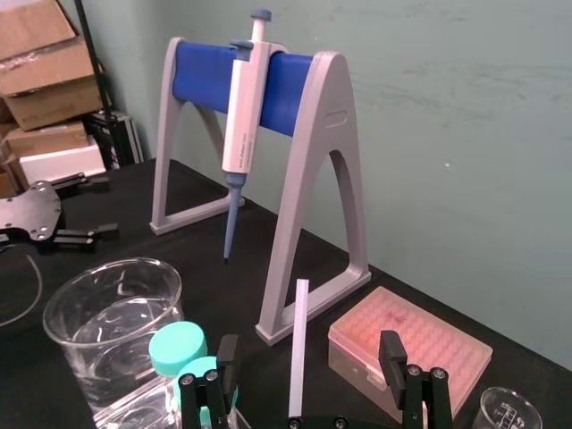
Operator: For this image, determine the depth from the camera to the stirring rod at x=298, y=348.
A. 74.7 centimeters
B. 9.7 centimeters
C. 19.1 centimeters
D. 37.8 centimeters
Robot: C
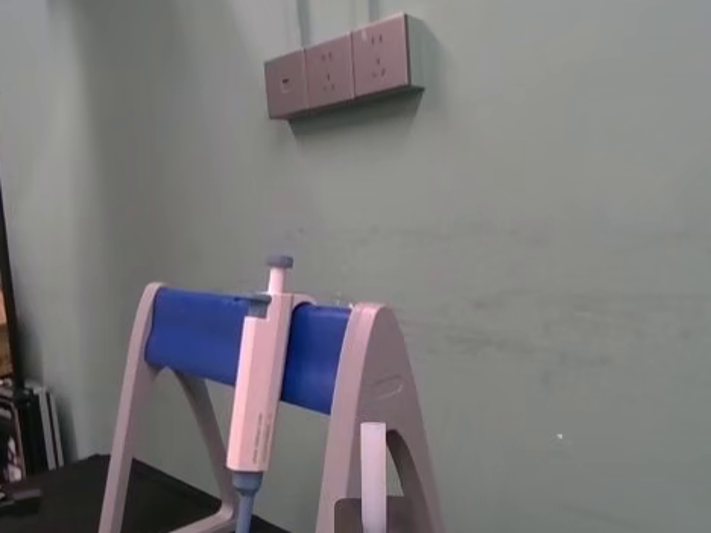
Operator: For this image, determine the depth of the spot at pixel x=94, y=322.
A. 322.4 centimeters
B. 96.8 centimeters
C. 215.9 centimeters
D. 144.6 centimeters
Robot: D
